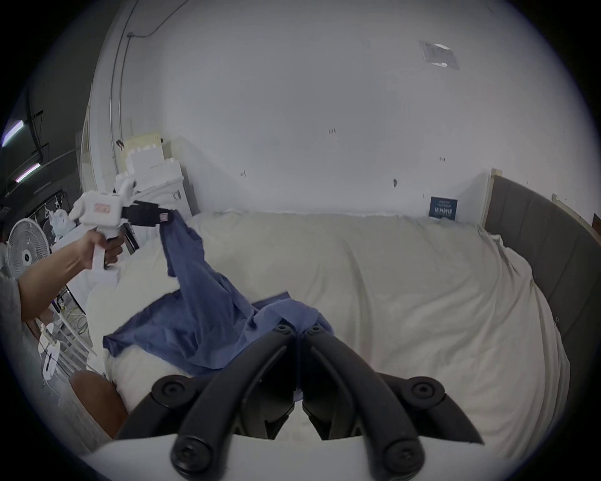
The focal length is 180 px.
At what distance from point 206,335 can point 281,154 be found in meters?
1.011

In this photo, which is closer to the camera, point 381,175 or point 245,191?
point 381,175

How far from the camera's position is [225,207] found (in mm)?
1381

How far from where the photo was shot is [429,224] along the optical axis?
2.417 ft

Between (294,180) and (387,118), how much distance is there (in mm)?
660

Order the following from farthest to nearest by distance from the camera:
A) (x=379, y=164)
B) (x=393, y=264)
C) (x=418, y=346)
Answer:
(x=379, y=164), (x=393, y=264), (x=418, y=346)

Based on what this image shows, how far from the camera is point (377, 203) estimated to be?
3.099 feet

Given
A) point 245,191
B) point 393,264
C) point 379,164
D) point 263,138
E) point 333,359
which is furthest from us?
point 245,191

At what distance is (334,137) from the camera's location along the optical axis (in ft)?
2.822

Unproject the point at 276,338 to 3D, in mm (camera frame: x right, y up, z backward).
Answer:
(-12, -50, -81)

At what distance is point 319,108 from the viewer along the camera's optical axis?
801 mm

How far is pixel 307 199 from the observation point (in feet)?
3.577

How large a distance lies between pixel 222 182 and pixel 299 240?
0.938 m

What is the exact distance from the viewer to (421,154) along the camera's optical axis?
0.727 m

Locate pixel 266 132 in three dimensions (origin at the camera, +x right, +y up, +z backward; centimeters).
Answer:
(-21.0, 67.3, -96.8)

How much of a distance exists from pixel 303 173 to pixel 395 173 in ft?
1.751

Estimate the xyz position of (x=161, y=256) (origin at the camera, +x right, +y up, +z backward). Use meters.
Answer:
(-0.715, -0.082, -0.729)

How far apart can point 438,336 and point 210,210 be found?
1699mm

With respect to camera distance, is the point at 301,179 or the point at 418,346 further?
the point at 301,179

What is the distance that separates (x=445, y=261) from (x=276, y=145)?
1058 mm

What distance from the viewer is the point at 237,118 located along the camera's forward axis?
976 mm

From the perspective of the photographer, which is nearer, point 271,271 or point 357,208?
point 271,271

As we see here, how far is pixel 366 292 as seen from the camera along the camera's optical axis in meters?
0.433
